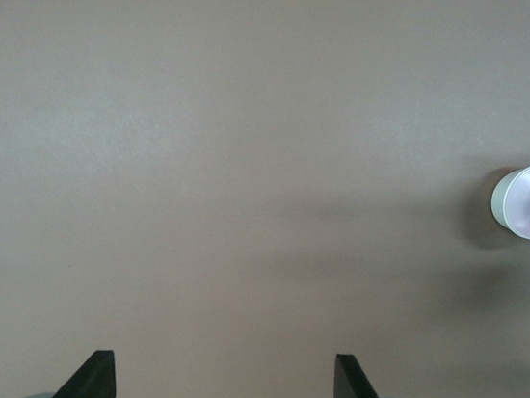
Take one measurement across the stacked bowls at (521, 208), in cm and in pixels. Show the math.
Real size ≈ 10.7 cm
Endpoints: (521, 169), (521, 237)
Size in pixels = 237 − 169 = 68 px
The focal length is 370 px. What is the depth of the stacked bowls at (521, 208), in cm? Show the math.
Distance from the camera = focal length × real size / size in pixels = 370 × 10.7 / 68 = 58.2 cm
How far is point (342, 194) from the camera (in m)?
0.602
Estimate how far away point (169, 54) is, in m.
0.554
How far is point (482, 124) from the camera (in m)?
0.594
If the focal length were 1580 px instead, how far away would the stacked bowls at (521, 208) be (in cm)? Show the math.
Distance from the camera = focal length × real size / size in pixels = 1580 × 10.7 / 68 = 248.6 cm
